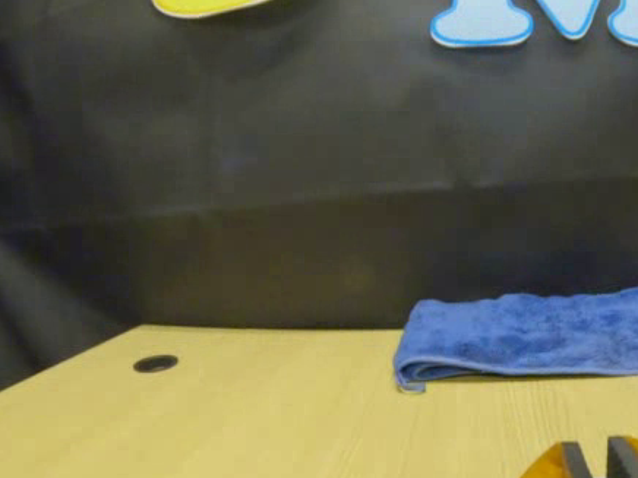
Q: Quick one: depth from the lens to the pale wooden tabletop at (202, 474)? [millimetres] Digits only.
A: 296
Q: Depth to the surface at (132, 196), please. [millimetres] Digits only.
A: 675
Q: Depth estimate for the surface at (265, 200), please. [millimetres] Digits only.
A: 618
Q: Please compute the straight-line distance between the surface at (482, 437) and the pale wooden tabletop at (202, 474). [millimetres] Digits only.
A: 213
